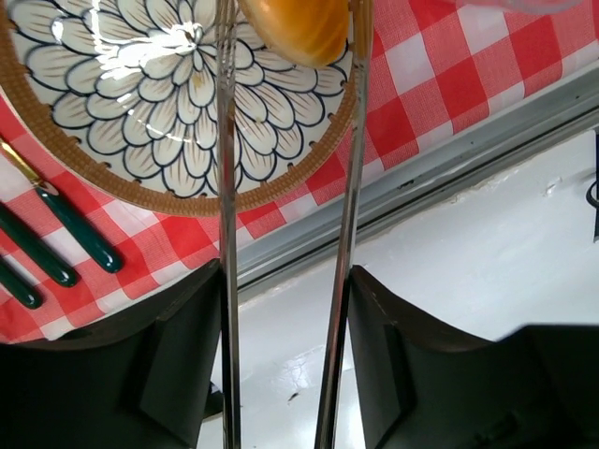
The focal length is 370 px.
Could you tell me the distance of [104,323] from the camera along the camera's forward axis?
0.085 m

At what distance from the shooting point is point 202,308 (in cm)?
11.6

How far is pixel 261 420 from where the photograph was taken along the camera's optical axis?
415mm

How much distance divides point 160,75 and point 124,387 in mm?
209

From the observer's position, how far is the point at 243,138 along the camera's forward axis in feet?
0.823

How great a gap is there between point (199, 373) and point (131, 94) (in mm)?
187

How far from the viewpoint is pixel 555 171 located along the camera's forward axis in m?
0.315

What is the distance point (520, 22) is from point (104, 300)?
0.371 meters

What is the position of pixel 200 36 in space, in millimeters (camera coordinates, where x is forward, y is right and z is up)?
(219, -59, 115)

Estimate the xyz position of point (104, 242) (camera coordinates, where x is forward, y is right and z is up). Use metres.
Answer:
(0.276, -0.147, -0.011)

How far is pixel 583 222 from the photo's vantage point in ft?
1.145

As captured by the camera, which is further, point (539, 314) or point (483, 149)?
point (539, 314)

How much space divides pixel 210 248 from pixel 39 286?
0.140 m

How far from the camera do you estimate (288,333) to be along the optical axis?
1.168 feet

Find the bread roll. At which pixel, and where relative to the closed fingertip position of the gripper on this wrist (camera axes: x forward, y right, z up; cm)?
[299,28], offset (3.8, 0.6, 11.9)

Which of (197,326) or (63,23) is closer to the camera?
(197,326)

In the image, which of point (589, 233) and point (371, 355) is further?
point (589, 233)

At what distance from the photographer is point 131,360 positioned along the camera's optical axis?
0.069 metres

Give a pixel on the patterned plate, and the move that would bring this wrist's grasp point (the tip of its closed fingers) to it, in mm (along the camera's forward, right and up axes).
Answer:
[141,84], offset (77, -92, 106)
